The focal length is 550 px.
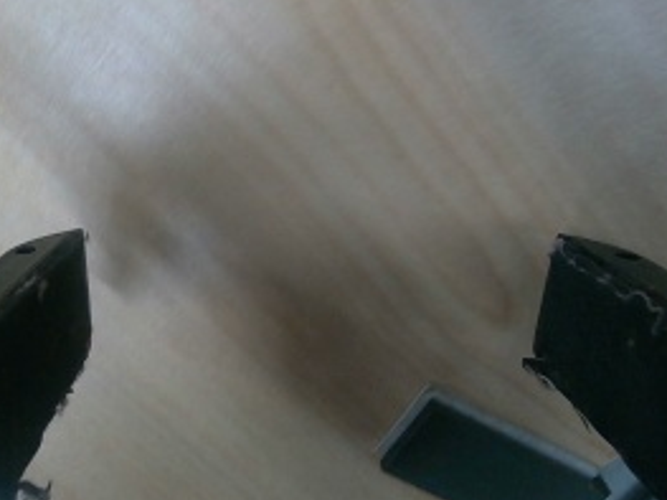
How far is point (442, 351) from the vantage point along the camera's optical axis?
0.387 ft

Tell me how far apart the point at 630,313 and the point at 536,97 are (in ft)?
0.131

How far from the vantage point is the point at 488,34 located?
0.094m

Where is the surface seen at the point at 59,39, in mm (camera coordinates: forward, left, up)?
(89, 48, 37)

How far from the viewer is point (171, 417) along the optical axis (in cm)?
12.2

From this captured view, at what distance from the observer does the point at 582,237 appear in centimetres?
10.9

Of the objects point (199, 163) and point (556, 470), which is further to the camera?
point (556, 470)

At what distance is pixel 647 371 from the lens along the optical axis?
77mm

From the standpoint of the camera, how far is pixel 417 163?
4.01 inches

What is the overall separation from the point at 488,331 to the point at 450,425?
0.94 inches

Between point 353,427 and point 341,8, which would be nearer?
point 341,8

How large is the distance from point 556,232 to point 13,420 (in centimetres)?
9.5

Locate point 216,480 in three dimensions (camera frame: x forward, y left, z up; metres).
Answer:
(0.129, 0.028, -0.055)

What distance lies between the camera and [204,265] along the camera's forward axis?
0.108m

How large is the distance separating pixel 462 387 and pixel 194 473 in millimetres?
65

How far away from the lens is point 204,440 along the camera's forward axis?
125 mm

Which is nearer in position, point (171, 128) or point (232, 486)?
point (171, 128)

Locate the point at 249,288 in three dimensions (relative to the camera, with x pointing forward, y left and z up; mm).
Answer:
(110, 17, -8)

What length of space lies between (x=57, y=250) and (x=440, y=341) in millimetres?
76

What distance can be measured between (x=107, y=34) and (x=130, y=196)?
29mm

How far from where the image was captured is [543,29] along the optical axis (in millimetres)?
94
